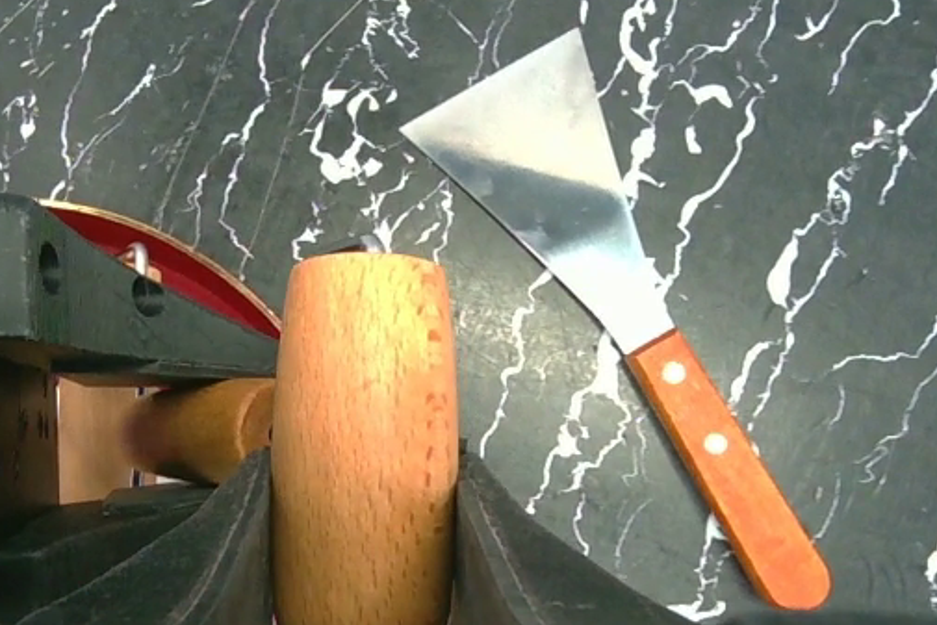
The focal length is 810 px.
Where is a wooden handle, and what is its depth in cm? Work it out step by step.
Pixel: (776, 551)
Edges: (701, 493), (759, 460)
Span in the image = √((759 − 701)² + (493 − 460)²) = 67 px
True span ≈ 2.5 cm
Distance = focal length × true span ÷ span in the image = 810 × 2.5 ÷ 67 = 30.2 cm
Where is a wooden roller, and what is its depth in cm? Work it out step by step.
Pixel: (192, 427)
Edges: (198, 388), (198, 483)
Span in the image = 483 − 388 = 95 px
True span ≈ 2.0 cm
Distance = focal length × true span ÷ span in the image = 810 × 2.0 ÷ 95 = 17.1 cm
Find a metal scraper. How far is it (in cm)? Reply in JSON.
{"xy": [514, 136], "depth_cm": 32.5}
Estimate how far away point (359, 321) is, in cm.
12.4
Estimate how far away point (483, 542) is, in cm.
10.1
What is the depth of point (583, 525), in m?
0.318
